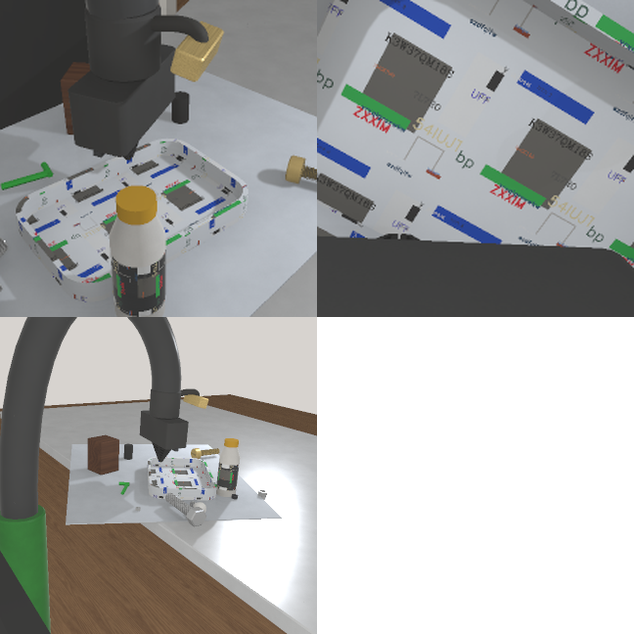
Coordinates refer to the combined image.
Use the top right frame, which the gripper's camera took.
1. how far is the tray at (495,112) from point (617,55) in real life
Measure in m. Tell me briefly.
Roughly 0.058 metres.
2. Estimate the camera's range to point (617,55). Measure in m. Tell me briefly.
I'd estimate 0.162 metres.
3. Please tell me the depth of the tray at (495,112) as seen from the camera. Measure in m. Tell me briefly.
Maybe 0.169 metres.
